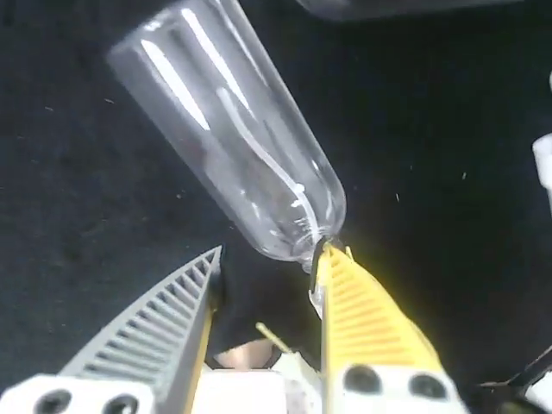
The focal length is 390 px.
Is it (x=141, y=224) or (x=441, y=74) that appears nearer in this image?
(x=441, y=74)

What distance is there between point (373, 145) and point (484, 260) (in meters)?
0.085

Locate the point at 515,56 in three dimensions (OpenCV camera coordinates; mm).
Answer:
(93, -54, 147)

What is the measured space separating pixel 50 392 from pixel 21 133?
0.124 m

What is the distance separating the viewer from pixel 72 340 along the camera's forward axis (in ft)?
0.712

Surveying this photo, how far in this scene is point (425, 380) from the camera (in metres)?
0.078

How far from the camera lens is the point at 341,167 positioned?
168mm

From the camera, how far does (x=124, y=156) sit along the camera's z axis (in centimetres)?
16.6

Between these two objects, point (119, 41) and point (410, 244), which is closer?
point (119, 41)

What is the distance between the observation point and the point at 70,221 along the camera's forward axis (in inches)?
7.09

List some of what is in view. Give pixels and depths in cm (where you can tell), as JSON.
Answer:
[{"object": "clear round-ended bottle", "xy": [224, 129]}, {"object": "black tablecloth", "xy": [78, 216], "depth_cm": 17.9}]

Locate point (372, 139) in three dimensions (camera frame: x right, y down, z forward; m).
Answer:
(0.044, -0.026, 0.162)

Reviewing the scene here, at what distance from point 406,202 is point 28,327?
0.206 metres

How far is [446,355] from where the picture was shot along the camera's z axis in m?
0.222

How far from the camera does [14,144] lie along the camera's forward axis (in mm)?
163

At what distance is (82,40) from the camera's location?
0.144 metres

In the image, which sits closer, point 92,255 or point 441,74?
point 441,74

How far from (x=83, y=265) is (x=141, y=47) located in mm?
109
